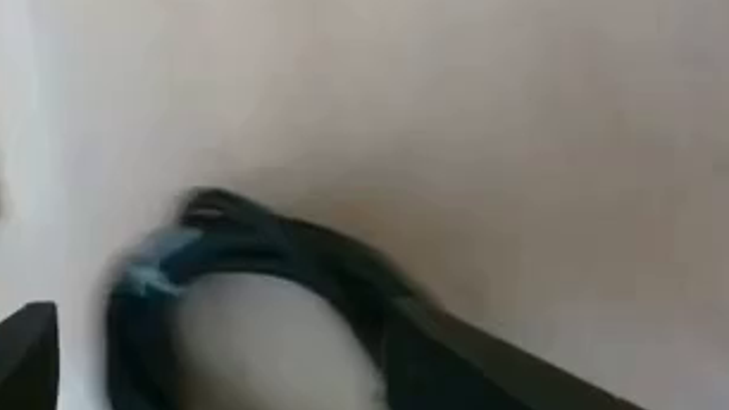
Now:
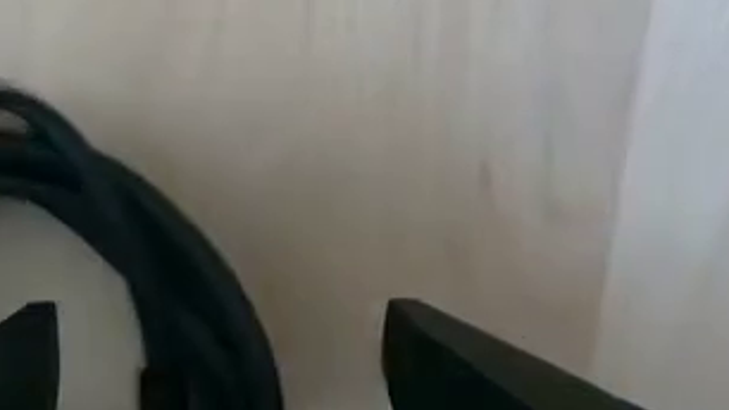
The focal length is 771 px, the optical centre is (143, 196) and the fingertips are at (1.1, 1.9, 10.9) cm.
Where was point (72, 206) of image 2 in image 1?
[292, 268]
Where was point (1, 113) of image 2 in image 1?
[210, 209]
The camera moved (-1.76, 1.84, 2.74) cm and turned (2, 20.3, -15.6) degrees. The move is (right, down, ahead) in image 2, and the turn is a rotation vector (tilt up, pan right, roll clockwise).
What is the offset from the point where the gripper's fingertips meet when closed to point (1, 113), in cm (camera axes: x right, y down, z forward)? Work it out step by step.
Match in image 1: (210, 209)
Lens distortion: small
Without the rotation = (210, 209) rotated by (-2, -20.3, 15.6) degrees = (-75, 217)
Disparity in y = 217 - 113 = 104 px
Pixels from centre = 217 - 196 = 21 px
Depth = (focal length * move down - pixels from centre * move ahead) / disparity = (771 * 1.84 - 21 * 2.74) / 104 = (1418.64 - 57.54) / 104 = 1361.1 / 104 = 13.1 cm
Right of the camera = (x - centre x) * depth / focal length = (1 - 143) * 13.1 / 771 = -2.4 cm
Down from the camera = (y - centre y) * depth / focal length = (113 - 196) * 13.1 / 771 = -1.4 cm
Offset = (right, down, depth) - fingertips = (-2.4, -1.4, 13.1) - (1.1, 1.9, 10.9) = (-3.5, -3.3, 2.2) cm
Between the fingers? no
